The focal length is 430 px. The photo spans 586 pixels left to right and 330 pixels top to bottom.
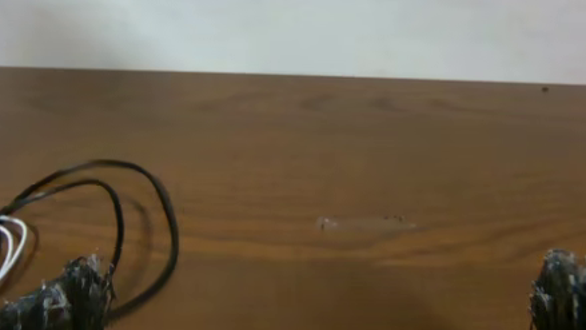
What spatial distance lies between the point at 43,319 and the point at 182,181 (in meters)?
0.33

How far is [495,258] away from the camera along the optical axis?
329mm

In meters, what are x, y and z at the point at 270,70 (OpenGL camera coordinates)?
(-0.032, 0.135, -0.614)

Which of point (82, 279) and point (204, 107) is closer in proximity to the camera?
point (82, 279)

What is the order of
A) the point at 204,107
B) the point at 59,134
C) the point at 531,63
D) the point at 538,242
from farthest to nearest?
the point at 531,63 > the point at 204,107 > the point at 59,134 > the point at 538,242

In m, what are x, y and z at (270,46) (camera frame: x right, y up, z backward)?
(-0.031, 0.165, -0.595)

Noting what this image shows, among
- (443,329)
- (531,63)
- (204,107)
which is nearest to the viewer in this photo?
(443,329)

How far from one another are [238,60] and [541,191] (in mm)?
412

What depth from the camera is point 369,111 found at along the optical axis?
0.53 m

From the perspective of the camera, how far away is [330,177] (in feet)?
1.36

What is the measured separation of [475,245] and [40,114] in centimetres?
48.7

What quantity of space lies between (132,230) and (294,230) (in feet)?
0.42

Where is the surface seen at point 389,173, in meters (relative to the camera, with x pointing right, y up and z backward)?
(0.094, -0.007, -0.422)

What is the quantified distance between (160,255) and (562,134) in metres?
0.45

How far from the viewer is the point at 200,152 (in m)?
0.45

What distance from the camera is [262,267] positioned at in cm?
32.1

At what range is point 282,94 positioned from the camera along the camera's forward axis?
0.56 metres

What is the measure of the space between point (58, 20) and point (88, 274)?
609mm

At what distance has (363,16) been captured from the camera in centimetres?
56.6

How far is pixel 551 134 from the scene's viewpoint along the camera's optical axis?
0.49 m

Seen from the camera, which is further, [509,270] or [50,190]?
[50,190]

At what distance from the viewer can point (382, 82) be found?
0.60 meters

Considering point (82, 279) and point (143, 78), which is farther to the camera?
point (143, 78)
